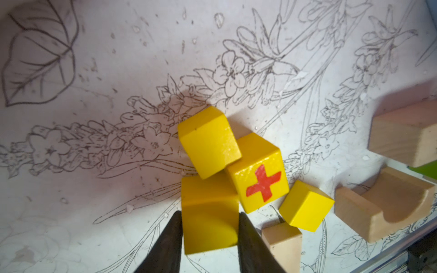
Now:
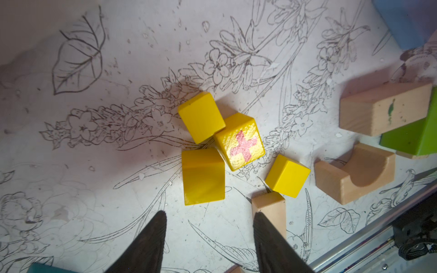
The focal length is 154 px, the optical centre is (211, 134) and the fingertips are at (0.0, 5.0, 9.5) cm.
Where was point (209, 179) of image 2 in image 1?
[217, 220]
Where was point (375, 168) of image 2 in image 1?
[409, 200]
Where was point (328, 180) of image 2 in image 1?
[353, 212]
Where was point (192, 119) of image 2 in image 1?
[198, 147]
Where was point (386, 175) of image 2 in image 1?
[422, 209]
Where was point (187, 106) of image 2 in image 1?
[192, 132]
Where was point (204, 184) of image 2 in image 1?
[211, 225]
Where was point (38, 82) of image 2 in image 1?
out of view
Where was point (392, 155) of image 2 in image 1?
[432, 187]
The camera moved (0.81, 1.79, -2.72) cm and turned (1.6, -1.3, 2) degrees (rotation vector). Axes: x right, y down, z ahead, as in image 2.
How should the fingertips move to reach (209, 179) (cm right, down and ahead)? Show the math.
Same point in image 1: (217, 220)
Lens distortion: small
Without the rotation = (217, 220) rotated by (-1.6, 1.3, -2) degrees = (224, 226)
Disparity in y = 226 - 179 = 47 px
Pixels from centre = 226 - 134 = 92 px
Depth = (focal length × move down - pixels from centre × move ahead) / disparity = (154 × 1.79 - 92 × (-2.72)) / 47 = (275.66 - (-250.24)) / 47 = 525.9 / 47 = 11.2 cm
Right of the camera ≈ -0.1 cm
Down from the camera ≈ 3.1 cm
From the fingertips = (right, down, depth) - fingertips = (-0.1, 3.1, 11.2) - (0.0, 5.0, 9.5) = (-0.1, -1.9, 1.7) cm
Between the fingers? no
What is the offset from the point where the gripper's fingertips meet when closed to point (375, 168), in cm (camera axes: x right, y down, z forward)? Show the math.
Same point in image 1: (409, 200)
Lens distortion: small
Without the rotation = (409, 200) rotated by (-1.6, 1.3, -2) degrees = (423, 200)
Disparity in x = 423 - 375 = 48 px
Pixels from centre = 423 - 211 = 212 px
Depth = (focal length × move right - pixels from centre × move ahead) / disparity = (154 × 0.81 - 212 × (-2.72)) / 48 = (124.74 - (-576.64)) / 48 = 701.38 / 48 = 14.6 cm
Right of the camera ≈ 15.8 cm
Down from the camera ≈ 3.1 cm
From the fingertips = (right, down, depth) - fingertips = (15.8, 3.1, 14.6) - (0.0, 5.0, 9.5) = (15.8, -1.9, 5.1) cm
Between the fingers? no
